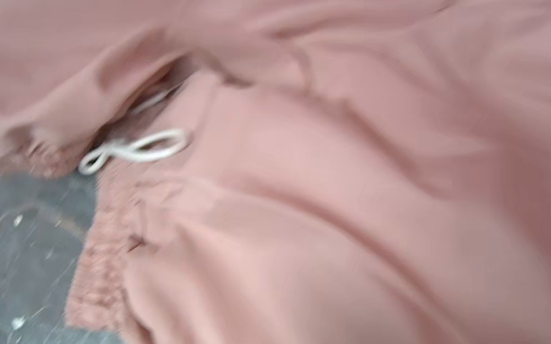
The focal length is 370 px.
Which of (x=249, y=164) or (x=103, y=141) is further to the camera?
(x=103, y=141)

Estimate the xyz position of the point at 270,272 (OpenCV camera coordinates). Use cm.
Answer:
(-0.4, 5.4, 20.9)

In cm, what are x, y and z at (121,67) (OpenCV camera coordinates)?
(-10.1, -6.3, 24.2)

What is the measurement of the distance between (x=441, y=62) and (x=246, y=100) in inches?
6.42

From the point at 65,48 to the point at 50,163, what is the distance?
0.072 meters

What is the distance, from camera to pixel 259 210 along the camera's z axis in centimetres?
21.3

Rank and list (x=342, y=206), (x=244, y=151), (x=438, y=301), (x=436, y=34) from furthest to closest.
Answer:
(x=436, y=34) → (x=244, y=151) → (x=342, y=206) → (x=438, y=301)

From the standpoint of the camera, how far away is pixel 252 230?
215 millimetres

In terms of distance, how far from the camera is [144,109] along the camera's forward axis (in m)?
0.279

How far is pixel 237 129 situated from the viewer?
9.22 inches

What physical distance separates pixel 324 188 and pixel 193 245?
91mm

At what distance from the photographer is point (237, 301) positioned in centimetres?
21.6

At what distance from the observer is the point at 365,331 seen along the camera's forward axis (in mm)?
183

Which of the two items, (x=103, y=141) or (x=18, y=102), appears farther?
(x=103, y=141)

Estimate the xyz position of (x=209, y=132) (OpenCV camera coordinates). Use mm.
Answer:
(-44, -23, 243)

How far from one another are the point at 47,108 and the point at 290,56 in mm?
178

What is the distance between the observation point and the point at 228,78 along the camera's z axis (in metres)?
0.287

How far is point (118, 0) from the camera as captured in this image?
270 mm

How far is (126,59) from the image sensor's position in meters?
0.244

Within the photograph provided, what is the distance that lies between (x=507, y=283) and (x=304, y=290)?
95 mm

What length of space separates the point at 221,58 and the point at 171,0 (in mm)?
55

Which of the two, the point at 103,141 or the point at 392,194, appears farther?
the point at 103,141

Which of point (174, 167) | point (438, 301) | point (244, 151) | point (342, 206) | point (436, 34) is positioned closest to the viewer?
point (438, 301)
